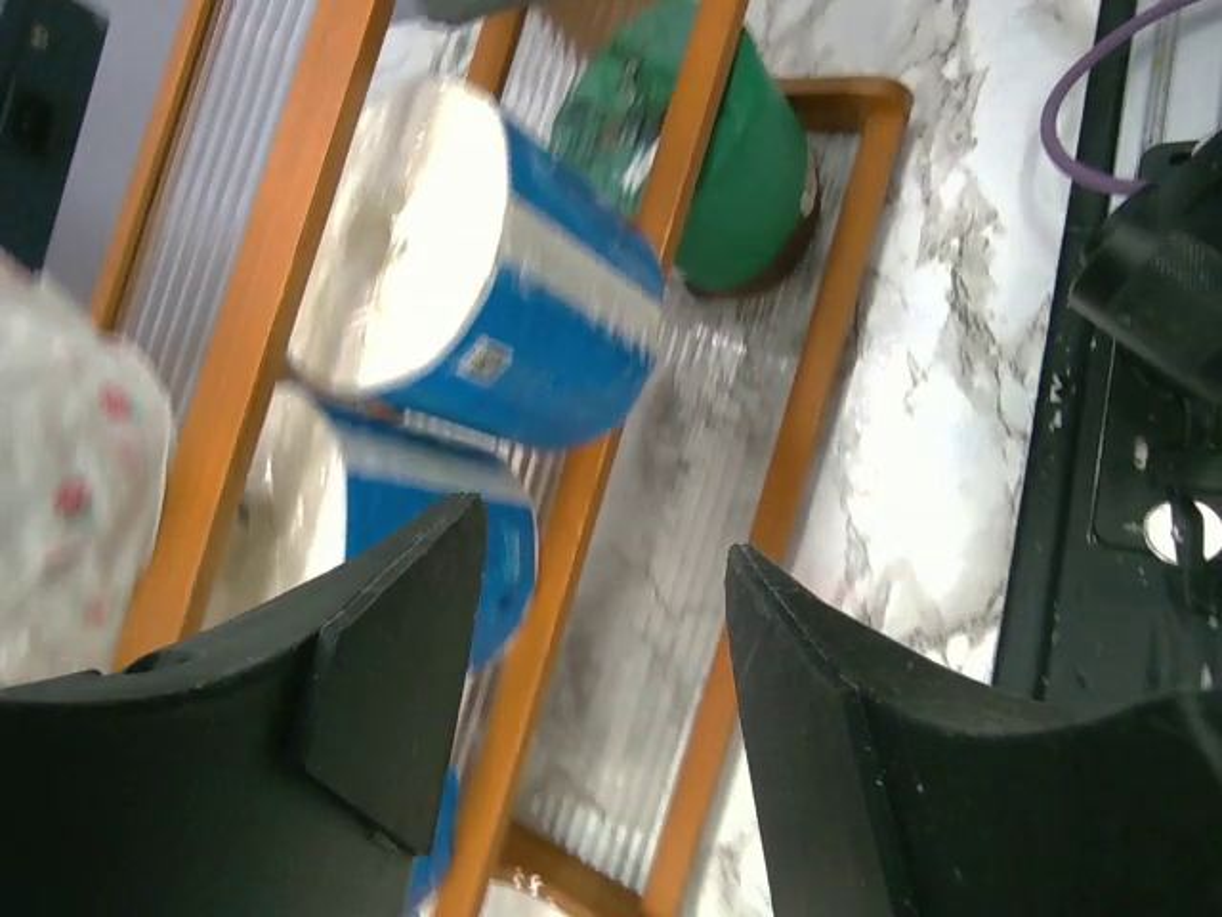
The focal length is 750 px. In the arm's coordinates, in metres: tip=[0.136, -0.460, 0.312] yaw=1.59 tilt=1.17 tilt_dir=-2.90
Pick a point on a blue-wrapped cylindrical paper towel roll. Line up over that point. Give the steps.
Blue-wrapped cylindrical paper towel roll: at (482, 297)
Where the gripper would land: (856, 618)
Error right in the picture ≈ -0.053 m
Error up in the picture ≈ 0.084 m
Picture right, in the arm's axes = (cos(yaw), sin(yaw)) = (cos(1.59), sin(1.59)) = (-0.019, 1.000)
Picture up, in the arm's axes = (-sin(yaw), cos(yaw)) = (-1.000, -0.019)
Move = error right · picture right + error up · picture up = -0.053 · (-0.019, 1.000) + 0.084 · (-1.000, -0.019) = (-0.083, -0.055) m
Target = tip + move = (0.136, -0.460) + (-0.083, -0.055) = (0.053, -0.515) m
Distance to move = √((-0.083)² + (-0.055)²) = 0.100 m
Lined up already (within 0.02 m)? 0.100 ≥ 0.02, so no
